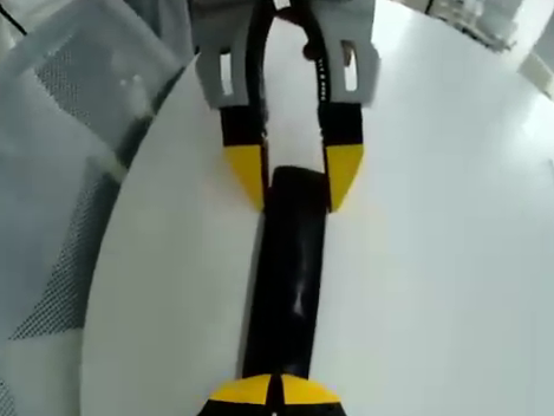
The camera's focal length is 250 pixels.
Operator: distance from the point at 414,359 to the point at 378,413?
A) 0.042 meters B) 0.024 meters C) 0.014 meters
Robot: A
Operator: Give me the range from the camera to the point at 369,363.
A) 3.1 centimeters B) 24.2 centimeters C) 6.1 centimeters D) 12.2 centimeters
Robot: D
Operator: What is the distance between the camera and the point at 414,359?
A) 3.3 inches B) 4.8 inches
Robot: B
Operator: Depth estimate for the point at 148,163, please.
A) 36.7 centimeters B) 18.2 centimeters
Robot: B
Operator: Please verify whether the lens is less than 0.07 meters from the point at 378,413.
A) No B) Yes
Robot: A
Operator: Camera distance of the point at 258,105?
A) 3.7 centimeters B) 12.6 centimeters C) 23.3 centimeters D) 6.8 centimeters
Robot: B
